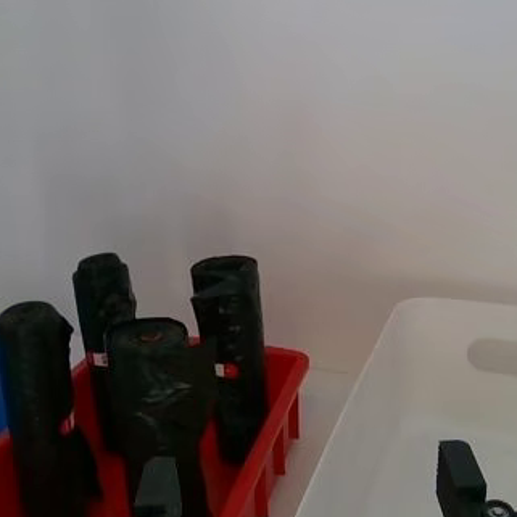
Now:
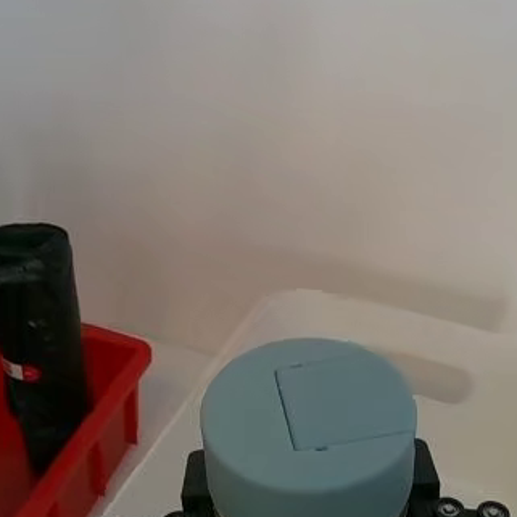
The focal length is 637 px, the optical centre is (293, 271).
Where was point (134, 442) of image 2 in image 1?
[297, 437]
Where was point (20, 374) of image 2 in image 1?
[222, 372]
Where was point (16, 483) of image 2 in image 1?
[211, 472]
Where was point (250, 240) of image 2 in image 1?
[370, 272]
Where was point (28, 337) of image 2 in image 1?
[230, 340]
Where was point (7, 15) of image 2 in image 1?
[174, 116]
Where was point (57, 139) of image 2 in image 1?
[210, 206]
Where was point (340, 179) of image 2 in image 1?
[443, 213]
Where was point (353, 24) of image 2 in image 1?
[445, 94]
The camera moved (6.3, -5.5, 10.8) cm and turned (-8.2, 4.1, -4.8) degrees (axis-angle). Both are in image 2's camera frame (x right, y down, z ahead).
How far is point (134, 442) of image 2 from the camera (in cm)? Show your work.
In image 1: (297, 437)
Lens distortion: small
With the camera's turn undone = (297, 437) rotated by (8.2, -4.1, 4.8) degrees = (242, 341)
Shift in x = 242 - 134 = 108 px
Pixels from centre = 242 - 293 = -51 px
Depth = (focal length * move right - pixels from centre * move ahead) / shift = (637 * 6.3 - (-51) * 10.8) / 108 = (4013.1 - (-550.8)) / 108 = 4563.9 / 108 = 42.3 cm
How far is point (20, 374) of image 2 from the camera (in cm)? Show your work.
In image 1: (222, 372)
Lens distortion: small
With the camera's turn undone = (222, 372) rotated by (8.2, -4.1, 4.8) degrees = (172, 272)
Shift in x = 172 - 20 = 152 px
Pixels from centre = 172 - 293 = -121 px
Depth = (focal length * move right - pixels from centre * move ahead) / shift = (637 * 6.3 - (-121) * 10.8) / 152 = (4013.1 - (-1306.8)) / 152 = 5319.9 / 152 = 35.0 cm
